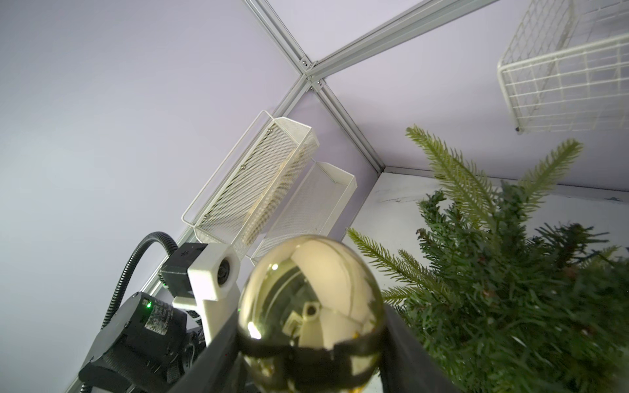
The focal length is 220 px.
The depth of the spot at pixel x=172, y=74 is 18.7 inches.
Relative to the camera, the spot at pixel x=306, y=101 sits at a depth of 25.0 inches.
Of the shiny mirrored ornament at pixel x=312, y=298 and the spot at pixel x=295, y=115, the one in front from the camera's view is the shiny mirrored ornament at pixel x=312, y=298.
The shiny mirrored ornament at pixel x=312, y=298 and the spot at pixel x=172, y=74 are 22.5 inches apart.
